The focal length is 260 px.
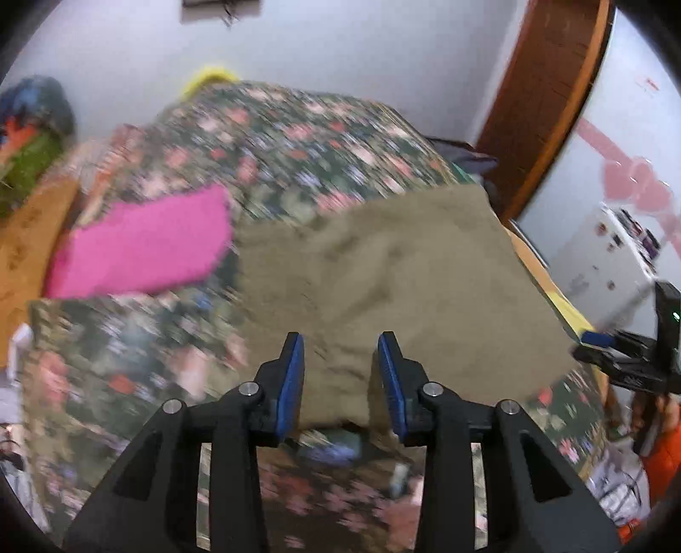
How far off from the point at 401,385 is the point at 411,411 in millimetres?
11

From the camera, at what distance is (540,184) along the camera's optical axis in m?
1.027

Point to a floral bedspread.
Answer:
[272, 141]

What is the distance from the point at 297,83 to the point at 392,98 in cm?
69.4

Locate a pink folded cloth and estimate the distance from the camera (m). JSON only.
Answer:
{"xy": [144, 251], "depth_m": 0.242}

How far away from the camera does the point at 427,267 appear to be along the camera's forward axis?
25.1cm

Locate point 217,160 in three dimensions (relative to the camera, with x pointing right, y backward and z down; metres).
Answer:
(-0.227, -0.404, -0.208)

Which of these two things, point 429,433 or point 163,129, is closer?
point 429,433

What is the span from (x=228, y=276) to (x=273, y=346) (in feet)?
0.323

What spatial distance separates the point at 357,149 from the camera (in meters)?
0.390

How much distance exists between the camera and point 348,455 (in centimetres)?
12.6

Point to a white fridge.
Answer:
(613, 251)

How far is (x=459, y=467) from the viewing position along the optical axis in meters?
0.046

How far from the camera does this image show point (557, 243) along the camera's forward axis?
3.359ft

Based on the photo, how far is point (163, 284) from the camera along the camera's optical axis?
0.229 m

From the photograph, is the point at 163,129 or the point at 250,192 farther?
the point at 163,129

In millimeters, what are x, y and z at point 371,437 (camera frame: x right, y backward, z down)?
(17, -132, 96)

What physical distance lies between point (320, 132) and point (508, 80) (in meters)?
2.149

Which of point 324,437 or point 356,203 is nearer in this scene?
point 324,437

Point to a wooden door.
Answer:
(549, 85)

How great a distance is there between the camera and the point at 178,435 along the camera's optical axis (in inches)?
2.03
